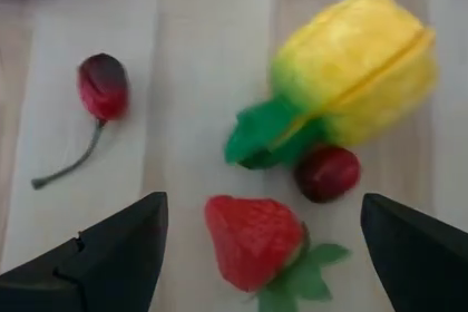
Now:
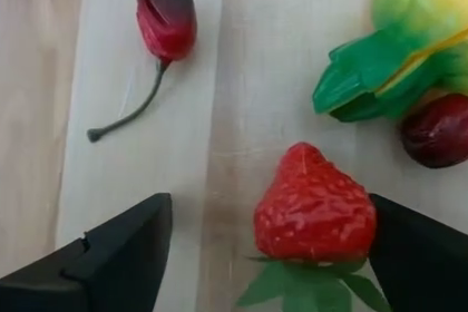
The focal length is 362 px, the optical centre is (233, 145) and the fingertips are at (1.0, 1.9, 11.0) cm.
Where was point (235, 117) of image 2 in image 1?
[164, 165]
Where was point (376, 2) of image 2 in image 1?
[271, 78]
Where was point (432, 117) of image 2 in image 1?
[316, 165]
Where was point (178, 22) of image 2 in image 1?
[113, 92]
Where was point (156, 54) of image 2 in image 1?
[94, 115]
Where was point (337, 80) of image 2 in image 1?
[242, 138]
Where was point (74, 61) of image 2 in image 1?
[20, 120]
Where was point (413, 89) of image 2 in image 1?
[299, 144]
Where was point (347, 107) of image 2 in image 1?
[251, 158]
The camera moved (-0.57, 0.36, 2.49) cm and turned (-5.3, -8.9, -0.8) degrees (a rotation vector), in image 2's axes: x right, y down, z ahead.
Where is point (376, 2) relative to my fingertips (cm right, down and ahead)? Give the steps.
In image 1: (271, 78)
Lens distortion: small
Without the rotation = (271, 78) rotated by (5.3, 8.9, 0.8) degrees = (332, 41)
Shift in x = 332 - 376 = -44 px
Pixels from centre = 332 - 233 = 99 px
Depth = (focal length * move right - pixels from centre * move ahead) / shift = (362 * (-0.57) - 99 * 2.49) / (-44) = (-206.34 - 246.51) / (-44) = -452.85 / (-44) = 10.3 cm
Right of the camera = (x - centre x) * depth / focal length = (376 - 233) * 10.3 / 362 = 4.1 cm
Down from the camera = (y - centre y) * depth / focal length = (2 - 145) * 10.3 / 362 = -4.1 cm
From the fingertips = (right, down, depth) - fingertips = (4.1, -4.1, 10.3) - (1.0, 1.9, 11.0) = (3.1, -6.0, -0.7) cm
Between the fingers? no
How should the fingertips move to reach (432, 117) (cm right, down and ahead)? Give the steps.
In image 1: (316, 165)
Lens distortion: small
Without the rotation = (316, 165) rotated by (5.3, 8.9, 0.8) degrees = (378, 133)
Shift in x = 378 - 432 = -54 px
Pixels from centre = 378 - 233 = 145 px
Depth = (focal length * move right - pixels from centre * move ahead) / shift = (362 * (-0.57) - 145 * 2.49) / (-54) = (-206.34 - 361.05) / (-54) = -567.39 / (-54) = 10.5 cm
Right of the camera = (x - centre x) * depth / focal length = (432 - 233) * 10.5 / 362 = 5.8 cm
Down from the camera = (y - centre y) * depth / focal length = (117 - 145) * 10.5 / 362 = -0.8 cm
From the fingertips = (right, down, depth) - fingertips = (5.8, -0.8, 10.5) - (1.0, 1.9, 11.0) = (4.8, -2.7, -0.5) cm
Between the fingers? no
